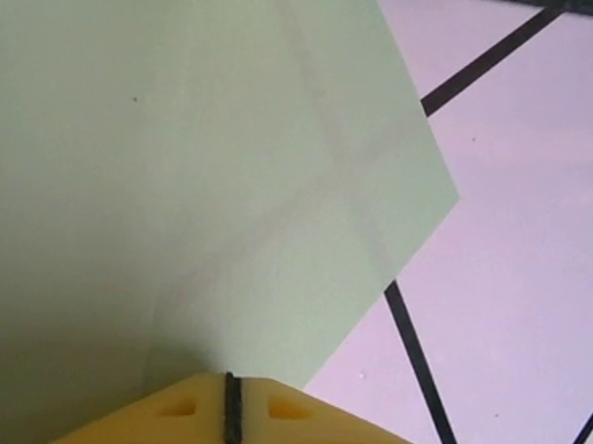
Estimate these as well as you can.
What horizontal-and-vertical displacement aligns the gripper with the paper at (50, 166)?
To point right at the paper at (50, 166), I need to shift 2.4 centimetres left and 3.8 centimetres up.
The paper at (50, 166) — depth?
The estimated depth of the paper at (50, 166) from the camera is 8.1 centimetres.
